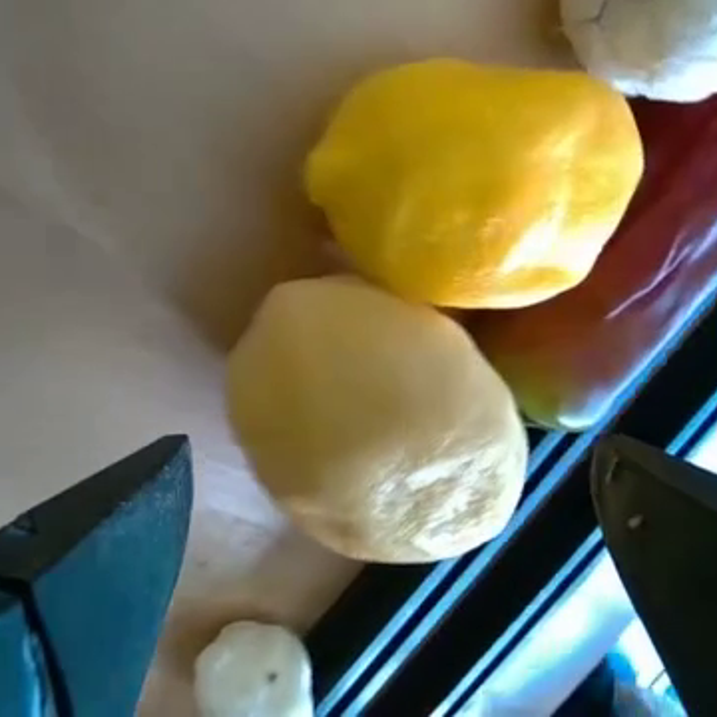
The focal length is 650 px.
**Question:** Relative to the gripper, is the brighter yellow fruit located at <477, 160> on the left? Answer yes or no.
**Answer:** No

**Question:** Across and up/down, how far is the pale yellow lemon-like fruit located at <369, 401> from where the TCP is pointing in cm?
**Answer:** 0.3 to the left, then 0.6 up

**Question:** Looking at the wrist feed, should the fingers be moved up or down to point at the brighter yellow fruit located at <477, 160>?
**Answer:** up

**Question:** how far forward along the approach axis is the brighter yellow fruit located at <477, 160> relative to the finger tips
Give it in cm. Number only.
**Answer:** 2.1

